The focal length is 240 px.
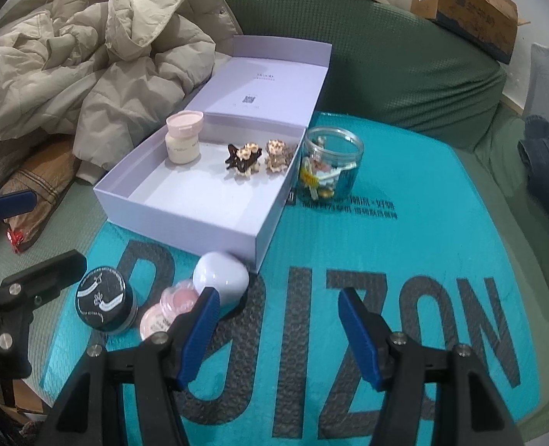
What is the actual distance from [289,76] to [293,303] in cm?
40.4

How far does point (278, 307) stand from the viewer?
0.716 ft

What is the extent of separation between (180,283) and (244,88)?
0.352 m

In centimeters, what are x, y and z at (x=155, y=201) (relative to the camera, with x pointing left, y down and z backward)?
(16.3, -3.1, -29.6)

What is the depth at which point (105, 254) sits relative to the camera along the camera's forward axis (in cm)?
23.9

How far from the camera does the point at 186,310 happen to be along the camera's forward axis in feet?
0.597

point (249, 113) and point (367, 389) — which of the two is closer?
point (367, 389)

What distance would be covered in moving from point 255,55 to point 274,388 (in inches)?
23.25

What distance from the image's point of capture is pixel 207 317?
99 mm

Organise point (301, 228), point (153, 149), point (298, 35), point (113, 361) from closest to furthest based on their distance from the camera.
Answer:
point (113, 361)
point (301, 228)
point (153, 149)
point (298, 35)

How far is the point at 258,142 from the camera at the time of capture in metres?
0.375

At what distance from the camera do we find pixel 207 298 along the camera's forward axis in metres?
0.106

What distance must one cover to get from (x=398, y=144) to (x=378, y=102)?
6.27 inches

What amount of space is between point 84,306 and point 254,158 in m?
0.284

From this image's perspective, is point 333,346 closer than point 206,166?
Yes

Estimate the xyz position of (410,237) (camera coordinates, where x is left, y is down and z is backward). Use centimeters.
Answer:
(-18.1, 1.8, -28.0)

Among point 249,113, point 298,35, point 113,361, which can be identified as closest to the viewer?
point 113,361

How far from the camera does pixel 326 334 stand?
0.201 m

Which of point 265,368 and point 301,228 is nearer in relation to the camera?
point 265,368

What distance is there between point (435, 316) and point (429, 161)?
0.327m

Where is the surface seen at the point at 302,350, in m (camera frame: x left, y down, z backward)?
(-0.025, 0.115, -0.191)

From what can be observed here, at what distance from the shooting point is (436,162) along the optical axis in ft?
1.303

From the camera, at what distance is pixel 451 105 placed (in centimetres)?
45.3
